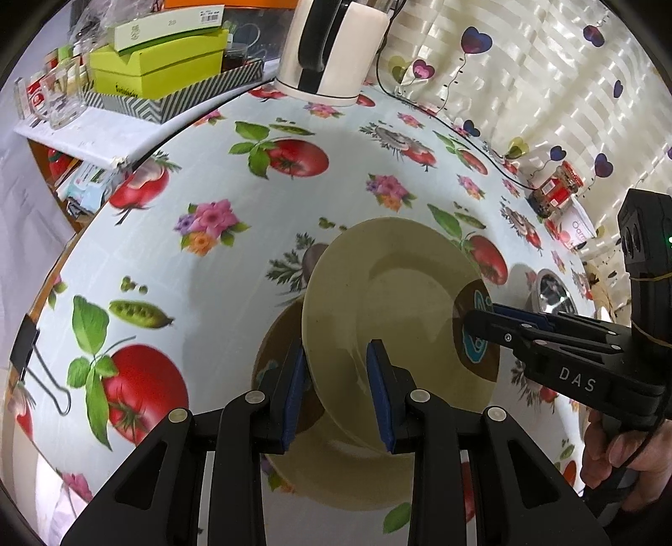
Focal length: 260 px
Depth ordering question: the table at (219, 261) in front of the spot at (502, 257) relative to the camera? yes
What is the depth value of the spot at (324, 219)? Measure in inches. 8.5 in
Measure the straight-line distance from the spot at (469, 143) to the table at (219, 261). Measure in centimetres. 54.3 cm
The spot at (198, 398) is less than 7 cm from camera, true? no
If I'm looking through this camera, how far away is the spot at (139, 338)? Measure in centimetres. 13.1 cm
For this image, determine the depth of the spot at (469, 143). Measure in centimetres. 44.4 cm
